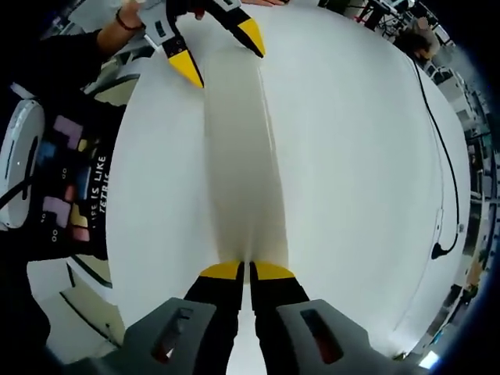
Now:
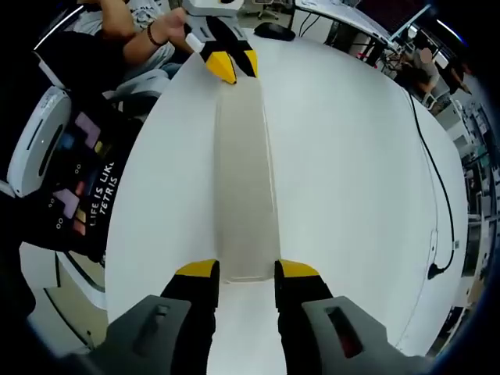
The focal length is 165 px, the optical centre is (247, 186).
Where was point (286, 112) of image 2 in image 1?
[283, 80]
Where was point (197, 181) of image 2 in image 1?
[189, 169]
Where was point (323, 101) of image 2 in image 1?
[324, 67]
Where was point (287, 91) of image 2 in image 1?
[282, 58]
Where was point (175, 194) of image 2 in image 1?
[168, 187]
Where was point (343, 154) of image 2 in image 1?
[350, 126]
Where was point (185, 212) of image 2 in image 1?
[181, 205]
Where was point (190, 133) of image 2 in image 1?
[176, 115]
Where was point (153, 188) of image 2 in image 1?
[144, 183]
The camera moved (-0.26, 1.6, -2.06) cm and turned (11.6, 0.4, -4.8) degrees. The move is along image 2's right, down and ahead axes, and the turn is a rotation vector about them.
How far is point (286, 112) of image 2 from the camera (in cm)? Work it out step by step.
Same point in image 1: (283, 80)
Lens distortion: too large to triangulate
Depth by eye ≈ 20.5 cm
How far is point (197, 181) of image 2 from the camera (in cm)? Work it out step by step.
Same point in image 1: (189, 169)
Lens distortion: small
With the camera's turn undone = (189, 169) rotated by (-11.6, -0.4, 4.8) degrees = (188, 198)
Shift in y = 198 − 181 = 17 px
Pixels from centre = 198 − 186 = 12 px
Depth = (focal length × move down − pixels from centre × move ahead) ÷ shift = (165 × 1.6 − 12 × (-2.06)) ÷ 17 = (264 − (-24.72)) ÷ 17 = 288.72 ÷ 17 = 17.0 cm
